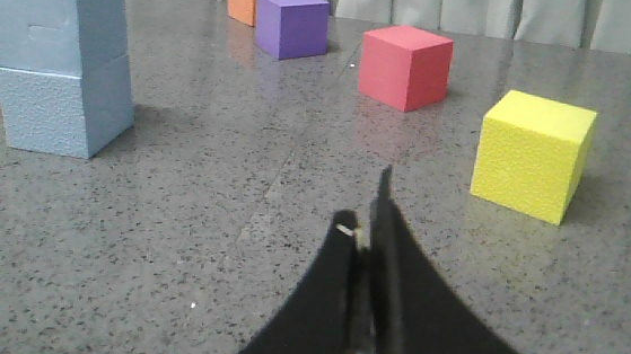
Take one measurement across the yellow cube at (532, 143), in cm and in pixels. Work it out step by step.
Physical size ≈ 7.9 cm
Opposite edges: (514, 209), (546, 99)
Size in the image = √((546 - 514)² + (209 - 99)²) = 115 px
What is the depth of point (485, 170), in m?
0.37
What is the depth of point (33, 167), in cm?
36.5
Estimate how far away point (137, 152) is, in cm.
39.3
